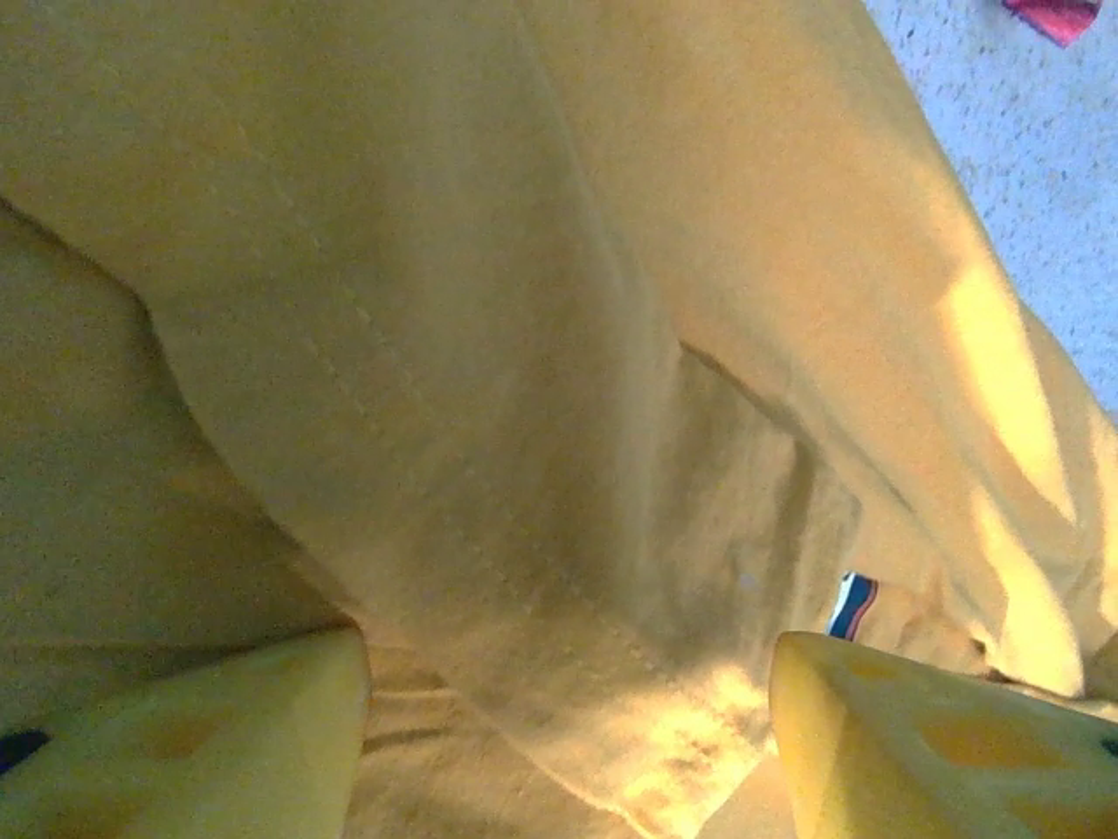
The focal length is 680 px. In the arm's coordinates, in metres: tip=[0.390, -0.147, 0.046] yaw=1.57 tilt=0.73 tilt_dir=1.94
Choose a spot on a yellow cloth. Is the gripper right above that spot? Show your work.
Yellow cloth: pixel (600, 324)
Where the gripper would land: (529, 640)
Gap right in the picture ~ 0.016 m
Gap up in the picture ~ 0.045 m
Picture right, in the arm's axes = (cos(yaw), sin(yaw)) = (cos(1.57), sin(1.57)) = (0.001, 1.000)
Picture up, in the arm's axes = (-sin(yaw), cos(yaw)) = (-1.000, 0.001)
Move = gap right * picture right + gap up * picture up = 0.016 * (0.001, 1.000) + 0.045 * (-1.000, 0.001) = (-0.045, 0.016) m
Goal = tip + move = (0.390, -0.147) + (-0.045, 0.016) = (0.345, -0.131) m
Length of the move = sqrt((-0.045)**2 + 0.016**2) = 0.048 m
Lined up (within 0.02 m)? 0.048 >= 0.02, so no
